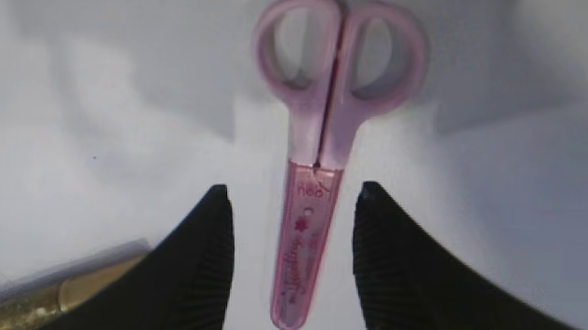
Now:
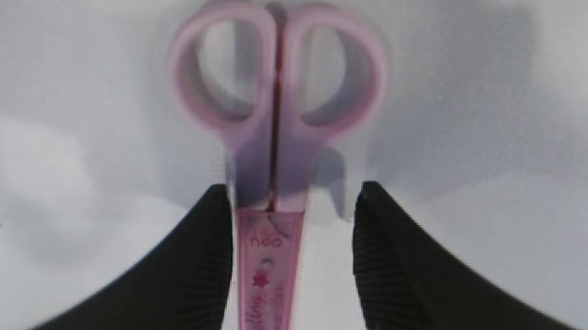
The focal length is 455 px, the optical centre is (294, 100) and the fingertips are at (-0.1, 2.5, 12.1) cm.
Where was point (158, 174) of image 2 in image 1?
[231, 122]
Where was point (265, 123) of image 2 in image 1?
[322, 93]
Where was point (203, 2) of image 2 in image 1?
out of view
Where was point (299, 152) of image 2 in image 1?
[345, 121]
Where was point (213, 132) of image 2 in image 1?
[281, 97]
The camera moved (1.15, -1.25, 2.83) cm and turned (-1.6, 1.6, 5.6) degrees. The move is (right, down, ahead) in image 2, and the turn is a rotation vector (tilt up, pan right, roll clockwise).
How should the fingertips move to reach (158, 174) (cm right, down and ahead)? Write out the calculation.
Same point in image 1: (231, 122)
Lens distortion: small
Corrected for the turn = (231, 122) rotated by (1.6, -1.6, -5.6) degrees = (220, 116)
Parallax in x = 220 - 158 = 62 px
Pixels from centre = 220 - 294 = -74 px
Depth = (focal length * move right - pixels from centre * move ahead) / parallax = (455 * 1.15 - (-74) * 2.83) / 62 = (523.25 - (-209.42)) / 62 = 732.67 / 62 = 11.8 cm
Right of the camera = (x - centre x) * depth / focal length = (158 - 294) * 11.8 / 455 = -3.5 cm
Down from the camera = (y - centre y) * depth / focal length = (174 - 100) * 11.8 / 455 = 1.9 cm
Offset = (right, down, depth) - fingertips = (-3.5, 1.9, 11.8) - (-0.1, 2.5, 12.1) = (-3.4, -0.6, -0.3) cm
Between the fingers? maybe
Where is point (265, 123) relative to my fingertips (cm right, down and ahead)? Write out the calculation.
Same point in image 1: (322, 93)
Lens distortion: small
Corrected for the turn = (322, 93) rotated by (1.6, -1.6, -5.6) degrees = (308, 78)
Parallax in y = 78 - 123 = -45 px
Pixels from centre = 78 - 100 = -22 px
Depth = (focal length * move down - pixels from centre * move ahead) / parallax = (455 * (-1.25) - (-22) * 2.83) / (-45) = (-568.75 - (-62.26)) / (-45) = -506.49 / (-45) = 11.3 cm
Right of the camera = (x - centre x) * depth / focal length = (265 - 294) * 11.3 / 455 = -0.7 cm
Down from the camera = (y - centre y) * depth / focal length = (123 - 100) * 11.3 / 455 = 0.6 cm
Offset = (right, down, depth) - fingertips = (-0.7, 0.6, 11.3) - (-0.1, 2.5, 12.1) = (-0.6, -1.9, -0.8) cm
Between the fingers? no
